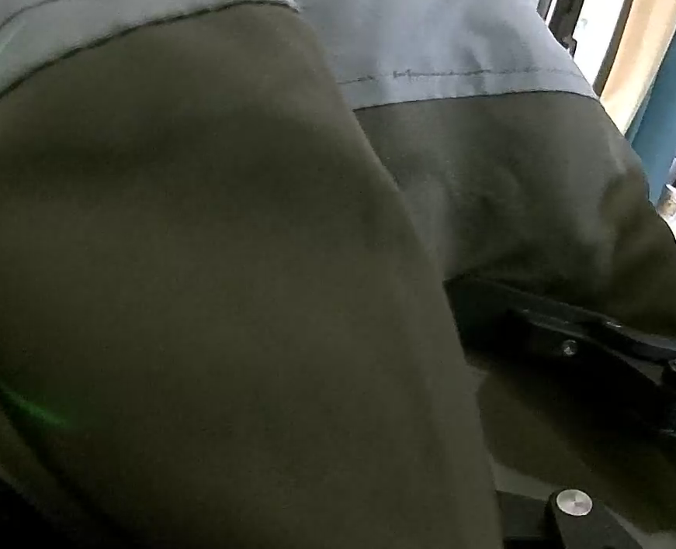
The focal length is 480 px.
**Check the photo: how much farther is pixel [663, 108] than pixel [55, 159]?
A) 1586 mm B) 791 mm**
B) 791 mm

**What's the as-the-crow-flies distance from pixel [663, 108] to pixel [209, 112]?
A) 584 mm B) 299 mm C) 1142 mm D) 2231 mm**
C) 1142 mm

**What depth would a depth sensor at the camera report for pixel [204, 240]?
A) 30 mm B) 63 mm C) 91 mm D) 43 mm**
B) 63 mm

**Camera distance of pixel [209, 112]?
A) 65 mm B) 30 mm**
A) 65 mm

